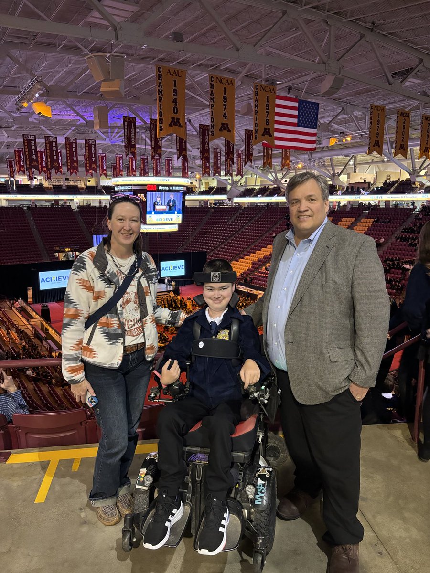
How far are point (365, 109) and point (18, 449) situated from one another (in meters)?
19.3

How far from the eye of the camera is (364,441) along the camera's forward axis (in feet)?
10.1

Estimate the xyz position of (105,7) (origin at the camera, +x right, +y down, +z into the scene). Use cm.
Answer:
(-255, -652, 887)

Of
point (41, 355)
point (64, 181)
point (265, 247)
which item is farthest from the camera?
point (64, 181)

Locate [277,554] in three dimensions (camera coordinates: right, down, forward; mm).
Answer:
(348, 1484, 2104)

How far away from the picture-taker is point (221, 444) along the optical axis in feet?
6.15

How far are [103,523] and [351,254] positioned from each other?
213 centimetres

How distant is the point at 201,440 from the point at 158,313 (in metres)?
0.86

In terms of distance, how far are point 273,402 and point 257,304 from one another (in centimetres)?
63

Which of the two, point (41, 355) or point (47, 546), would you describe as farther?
point (41, 355)

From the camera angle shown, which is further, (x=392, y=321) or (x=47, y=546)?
(x=392, y=321)

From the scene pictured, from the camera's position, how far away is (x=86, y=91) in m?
16.7

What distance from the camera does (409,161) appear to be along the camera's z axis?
3278 cm

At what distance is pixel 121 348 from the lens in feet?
7.07

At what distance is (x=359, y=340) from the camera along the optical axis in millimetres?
1815

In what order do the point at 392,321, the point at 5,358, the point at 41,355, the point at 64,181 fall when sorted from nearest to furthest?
the point at 392,321
the point at 5,358
the point at 41,355
the point at 64,181

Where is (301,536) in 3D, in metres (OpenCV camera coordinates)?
(0.51, 1.47, 2.23)

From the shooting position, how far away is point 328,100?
16.3 meters

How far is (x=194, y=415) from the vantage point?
6.83ft

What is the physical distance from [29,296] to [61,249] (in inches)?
141

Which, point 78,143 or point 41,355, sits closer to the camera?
point 41,355

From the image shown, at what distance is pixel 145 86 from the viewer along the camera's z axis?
51.9ft

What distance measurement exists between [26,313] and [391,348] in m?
16.5
